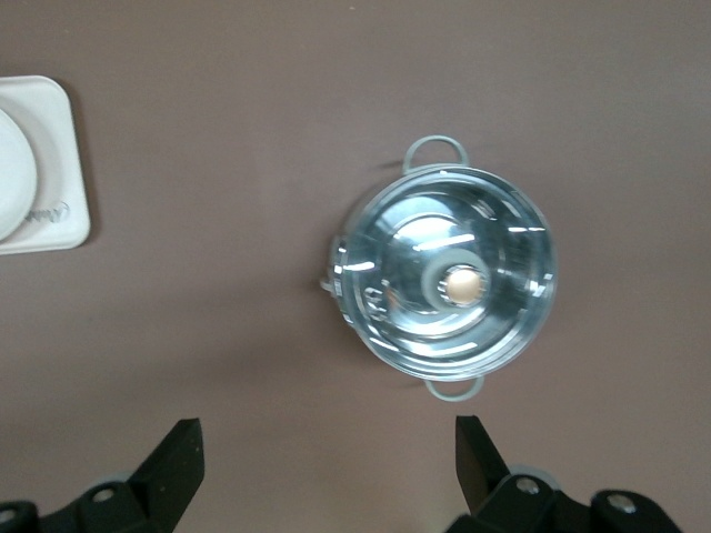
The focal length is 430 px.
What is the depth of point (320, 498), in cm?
63.6
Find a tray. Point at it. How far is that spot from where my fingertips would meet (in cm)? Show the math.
Where the fingertips would meet: at (330, 424), depth ≈ 16.4 cm
Tray: at (46, 233), depth ≈ 57.5 cm
Forward = object depth - fingertip depth = 57.5 - 16.4 = 41.1 cm
Right of the fingertips ≈ -41.1 cm
Down from the fingertips ≈ -10.6 cm
Straight-line distance = √(forward² + right² + down²) = √(41.1² + (-41.1)² + (-10.6)²) = 59.1 cm
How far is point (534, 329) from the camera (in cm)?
51.7
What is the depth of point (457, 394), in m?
0.63
